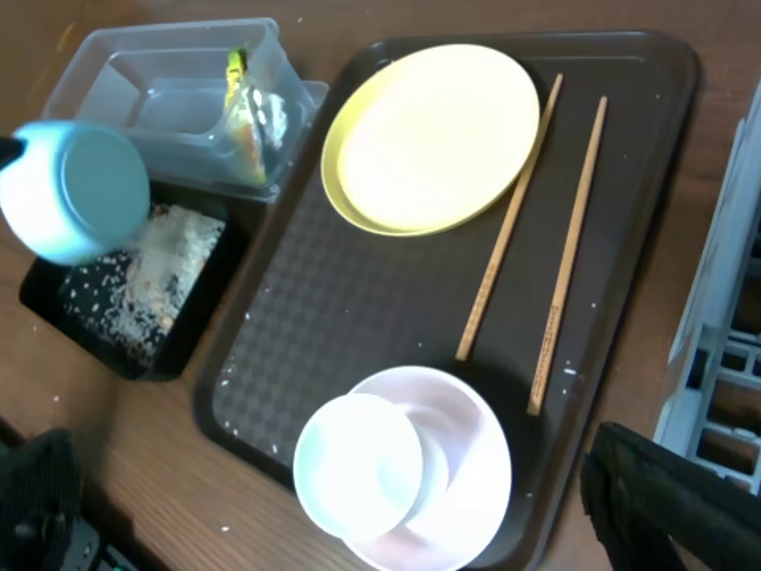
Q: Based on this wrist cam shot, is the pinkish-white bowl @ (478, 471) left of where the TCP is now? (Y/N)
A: N
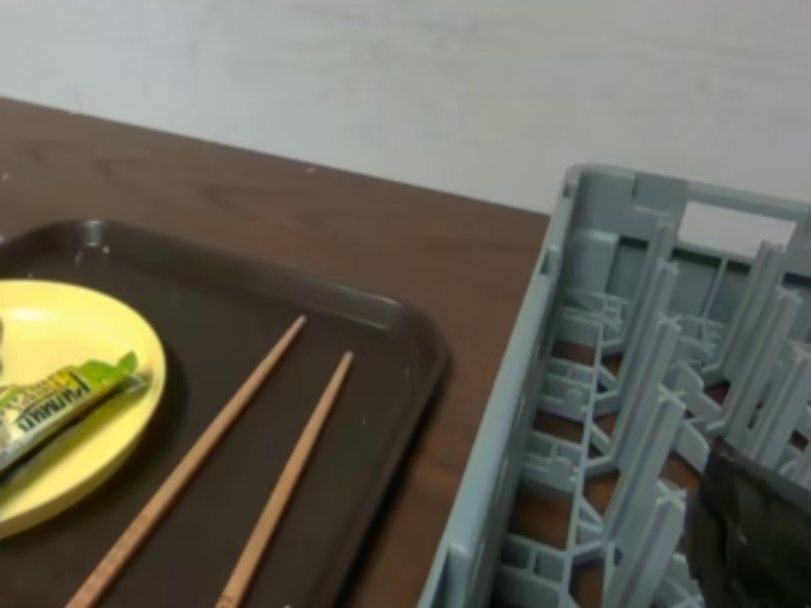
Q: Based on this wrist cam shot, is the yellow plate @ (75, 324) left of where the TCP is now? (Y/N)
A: Y
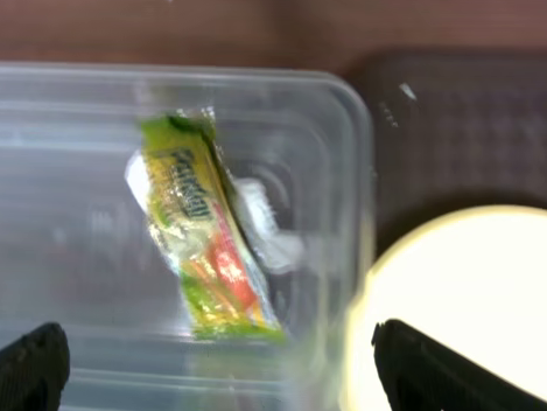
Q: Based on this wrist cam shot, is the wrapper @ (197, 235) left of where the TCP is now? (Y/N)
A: Y
